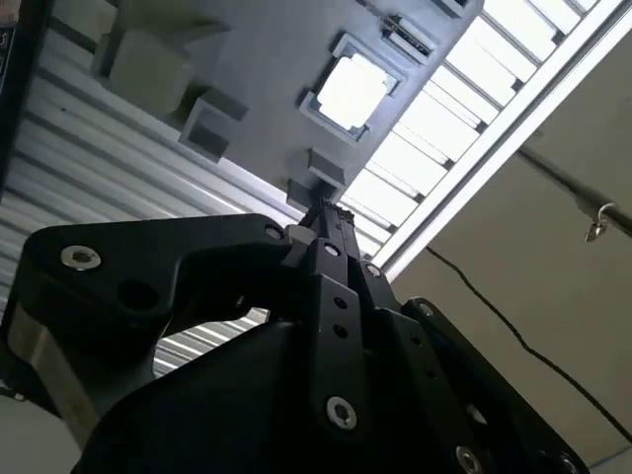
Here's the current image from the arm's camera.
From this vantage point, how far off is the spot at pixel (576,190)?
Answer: Close to 511 mm.
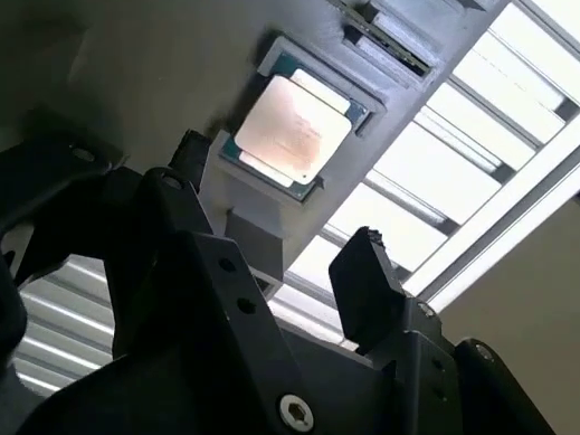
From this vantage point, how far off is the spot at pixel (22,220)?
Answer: Close to 75 mm.
